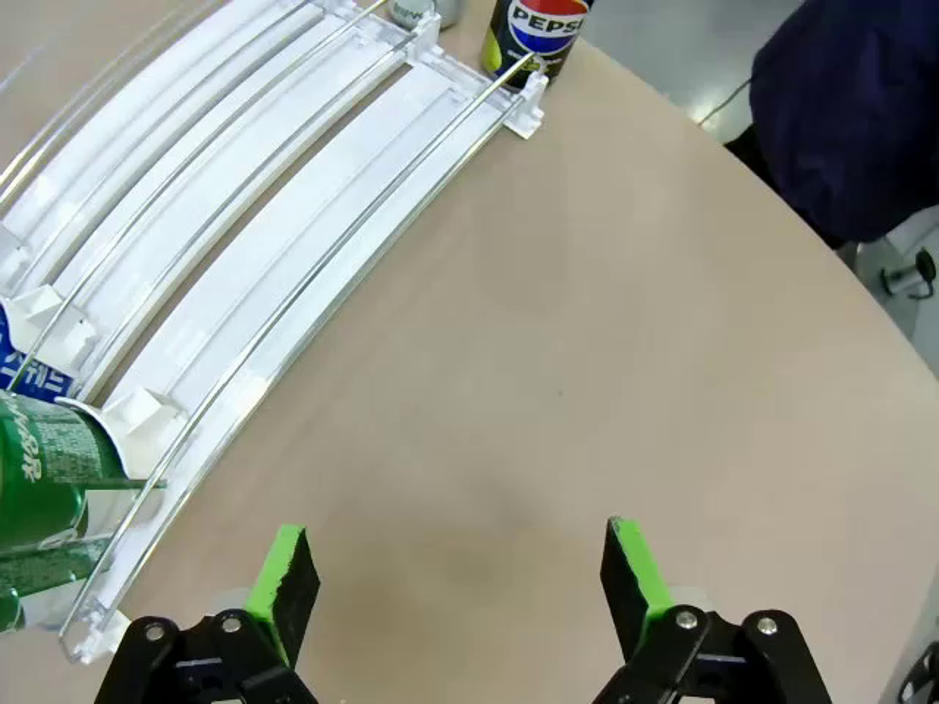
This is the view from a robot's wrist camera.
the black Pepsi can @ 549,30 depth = 9.7 inches.
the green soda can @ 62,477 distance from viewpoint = 5.0 inches.
